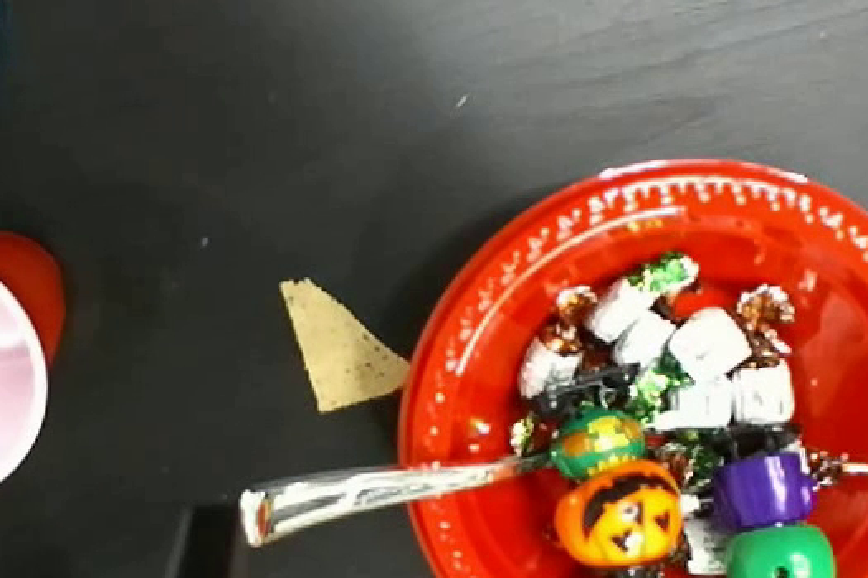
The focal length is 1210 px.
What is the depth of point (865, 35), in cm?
39.6
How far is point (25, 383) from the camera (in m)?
0.348
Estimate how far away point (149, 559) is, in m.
0.450
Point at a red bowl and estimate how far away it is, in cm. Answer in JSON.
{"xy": [767, 230], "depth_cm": 36.7}
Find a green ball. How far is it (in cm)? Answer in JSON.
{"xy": [782, 568], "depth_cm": 38.4}
